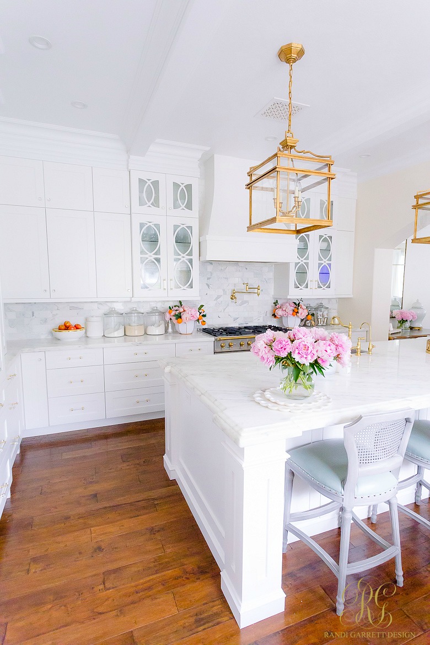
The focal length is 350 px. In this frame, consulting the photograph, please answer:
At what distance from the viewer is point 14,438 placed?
2713 millimetres

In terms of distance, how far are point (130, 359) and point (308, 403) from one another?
93.6 inches

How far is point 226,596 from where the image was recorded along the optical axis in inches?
64.6

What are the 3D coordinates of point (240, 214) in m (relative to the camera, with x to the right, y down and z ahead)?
(0.29, -1.23, 4.02)

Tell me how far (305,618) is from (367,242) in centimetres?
422

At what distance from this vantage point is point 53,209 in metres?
3.43

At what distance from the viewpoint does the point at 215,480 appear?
6.23 ft

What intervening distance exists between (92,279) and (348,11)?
2915 millimetres

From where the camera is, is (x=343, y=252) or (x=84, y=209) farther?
(x=343, y=252)

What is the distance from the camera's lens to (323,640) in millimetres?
1475

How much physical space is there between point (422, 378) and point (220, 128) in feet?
8.81

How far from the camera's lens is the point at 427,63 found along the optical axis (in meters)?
2.31

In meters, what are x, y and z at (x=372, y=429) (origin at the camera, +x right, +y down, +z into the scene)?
(0.66, 0.45, 1.48)

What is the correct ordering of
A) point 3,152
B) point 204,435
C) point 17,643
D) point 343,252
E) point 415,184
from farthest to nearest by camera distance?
point 343,252, point 415,184, point 3,152, point 204,435, point 17,643

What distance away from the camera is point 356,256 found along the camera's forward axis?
4.86 m

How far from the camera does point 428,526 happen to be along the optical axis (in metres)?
2.03

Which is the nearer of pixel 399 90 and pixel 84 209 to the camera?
pixel 399 90

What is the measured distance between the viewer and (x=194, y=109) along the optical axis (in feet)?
9.44

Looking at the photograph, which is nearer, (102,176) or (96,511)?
(96,511)

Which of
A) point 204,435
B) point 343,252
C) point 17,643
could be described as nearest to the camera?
point 17,643

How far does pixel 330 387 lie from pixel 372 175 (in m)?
3.66

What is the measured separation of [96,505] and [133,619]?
36.1 inches

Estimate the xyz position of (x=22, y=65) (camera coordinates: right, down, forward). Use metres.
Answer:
(-1.27, -1.69, 2.32)
